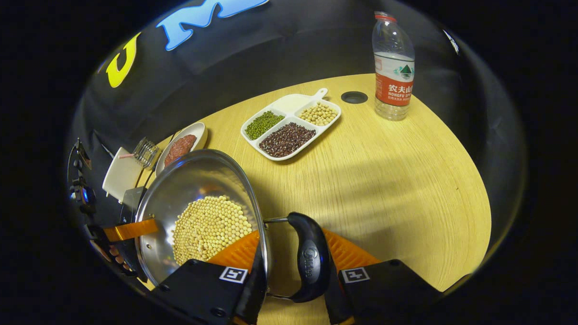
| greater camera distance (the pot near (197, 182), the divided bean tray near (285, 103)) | the divided bean tray |
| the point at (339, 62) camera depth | 333 millimeters |
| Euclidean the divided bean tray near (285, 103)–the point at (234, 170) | 212 millimeters |
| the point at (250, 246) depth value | 100 millimeters |
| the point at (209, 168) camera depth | 195 millimeters |
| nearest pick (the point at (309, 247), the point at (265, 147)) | the point at (309, 247) |
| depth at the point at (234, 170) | 150 millimeters |
